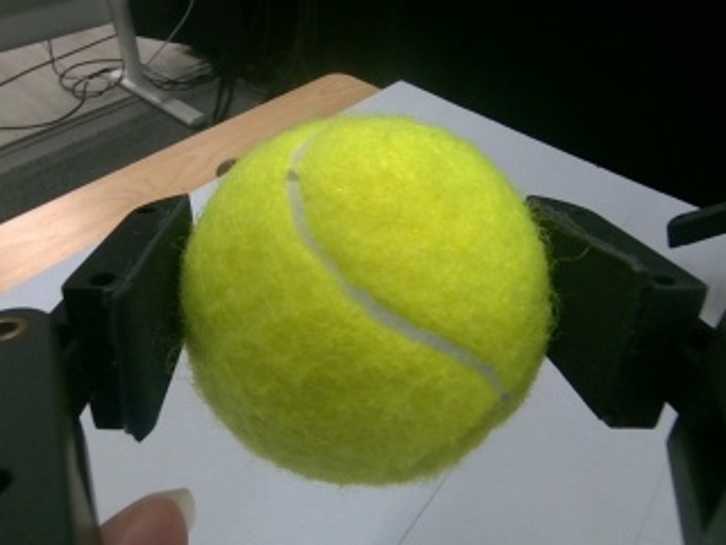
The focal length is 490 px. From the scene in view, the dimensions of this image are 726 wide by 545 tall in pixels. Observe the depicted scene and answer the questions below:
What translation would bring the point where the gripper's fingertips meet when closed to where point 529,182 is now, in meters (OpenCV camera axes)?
(0.165, -0.082, 0.384)

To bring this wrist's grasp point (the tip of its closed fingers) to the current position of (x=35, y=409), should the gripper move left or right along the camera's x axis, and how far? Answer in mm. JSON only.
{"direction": "left", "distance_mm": 36}

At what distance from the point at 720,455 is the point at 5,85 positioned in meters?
2.434

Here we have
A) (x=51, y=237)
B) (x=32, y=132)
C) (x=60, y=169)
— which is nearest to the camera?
(x=51, y=237)

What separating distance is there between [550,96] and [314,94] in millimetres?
669

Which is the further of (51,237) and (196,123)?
(196,123)

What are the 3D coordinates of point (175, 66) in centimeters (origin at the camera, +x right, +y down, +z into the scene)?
(-80.6, -88.4, 205.4)

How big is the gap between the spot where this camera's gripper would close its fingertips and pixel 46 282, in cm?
32.0

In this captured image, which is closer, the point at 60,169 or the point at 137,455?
the point at 137,455

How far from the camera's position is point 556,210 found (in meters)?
0.105

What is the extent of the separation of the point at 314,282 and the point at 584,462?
280mm

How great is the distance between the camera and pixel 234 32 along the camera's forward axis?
1754 millimetres

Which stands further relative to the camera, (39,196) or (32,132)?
(32,132)

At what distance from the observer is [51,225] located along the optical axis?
408 millimetres

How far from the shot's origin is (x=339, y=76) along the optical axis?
0.656m

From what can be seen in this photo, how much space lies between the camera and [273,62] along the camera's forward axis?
5.775 feet

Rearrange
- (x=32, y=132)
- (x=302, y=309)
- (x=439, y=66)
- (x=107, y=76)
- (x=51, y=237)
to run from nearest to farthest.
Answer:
1. (x=302, y=309)
2. (x=51, y=237)
3. (x=439, y=66)
4. (x=32, y=132)
5. (x=107, y=76)

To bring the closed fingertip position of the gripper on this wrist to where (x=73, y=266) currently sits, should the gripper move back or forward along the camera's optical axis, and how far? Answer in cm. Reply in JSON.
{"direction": "forward", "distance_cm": 24.1}

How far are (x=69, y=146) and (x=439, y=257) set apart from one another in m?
1.899

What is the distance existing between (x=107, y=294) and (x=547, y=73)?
116.1 cm

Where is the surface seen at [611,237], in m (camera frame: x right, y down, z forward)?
(0.045, -0.006, 0.092)

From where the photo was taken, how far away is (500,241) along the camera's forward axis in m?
0.083

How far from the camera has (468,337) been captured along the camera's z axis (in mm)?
77

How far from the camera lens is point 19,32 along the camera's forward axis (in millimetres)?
1397

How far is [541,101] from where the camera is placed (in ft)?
3.619

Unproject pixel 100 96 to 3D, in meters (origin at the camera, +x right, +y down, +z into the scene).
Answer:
(-1.029, -0.691, 1.849)

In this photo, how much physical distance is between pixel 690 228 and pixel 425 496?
26.7 cm
